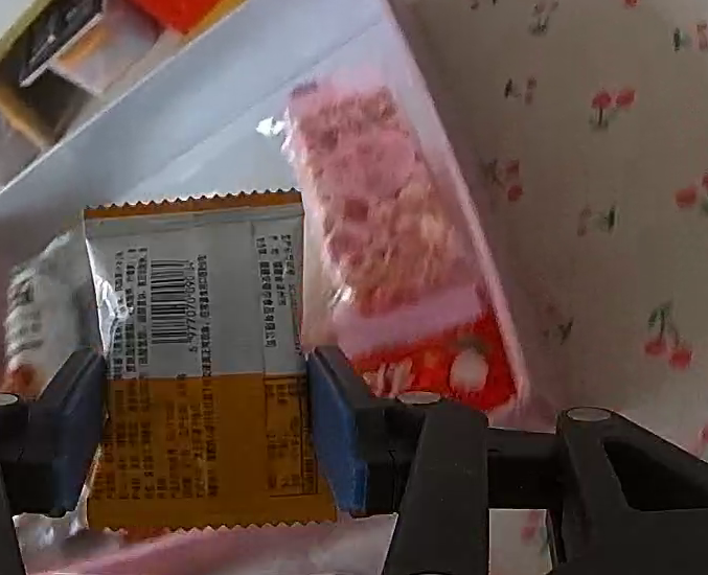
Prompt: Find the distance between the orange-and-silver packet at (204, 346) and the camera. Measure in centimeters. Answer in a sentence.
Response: In camera coordinates, the orange-and-silver packet at (204, 346) has a depth of 13.5 centimeters.

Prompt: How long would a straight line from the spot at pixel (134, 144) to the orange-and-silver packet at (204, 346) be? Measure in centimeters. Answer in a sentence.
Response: The actual distance between the spot at pixel (134, 144) and the orange-and-silver packet at (204, 346) is close to 22.3 centimeters.

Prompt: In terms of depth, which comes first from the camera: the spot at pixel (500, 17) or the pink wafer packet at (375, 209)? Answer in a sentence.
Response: Between the spot at pixel (500, 17) and the pink wafer packet at (375, 209), the one that comes first in depth is the pink wafer packet at (375, 209).

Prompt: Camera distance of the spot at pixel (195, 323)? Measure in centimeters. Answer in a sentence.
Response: From where the picture was taken, the spot at pixel (195, 323) is about 13.5 centimeters away.

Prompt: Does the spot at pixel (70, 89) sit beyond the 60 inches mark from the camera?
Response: no

